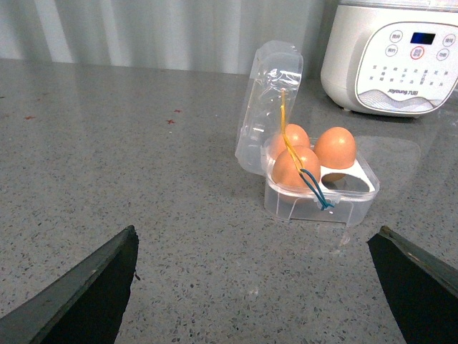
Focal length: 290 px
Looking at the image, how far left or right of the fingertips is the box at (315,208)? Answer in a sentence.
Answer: It's 6.6 cm to the right.
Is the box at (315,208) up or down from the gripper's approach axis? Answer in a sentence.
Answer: It's down.
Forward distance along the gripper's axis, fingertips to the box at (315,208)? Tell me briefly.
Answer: Around 12.0 cm forward.
